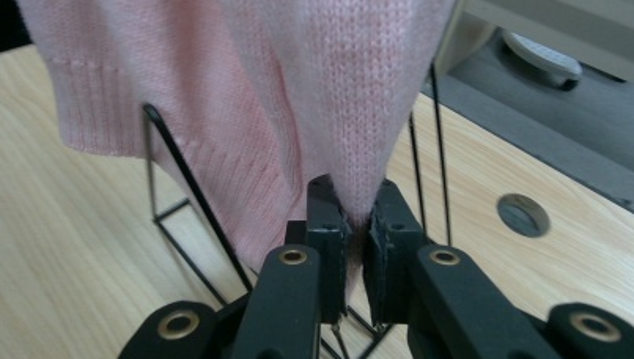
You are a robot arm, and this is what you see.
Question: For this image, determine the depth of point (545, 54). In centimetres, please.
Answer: 150.4 centimetres

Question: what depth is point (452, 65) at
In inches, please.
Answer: 60.5 inches

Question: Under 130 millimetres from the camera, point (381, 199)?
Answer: Yep

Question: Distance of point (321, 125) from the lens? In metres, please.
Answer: 0.083 metres

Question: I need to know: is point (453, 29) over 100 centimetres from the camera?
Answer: Yep

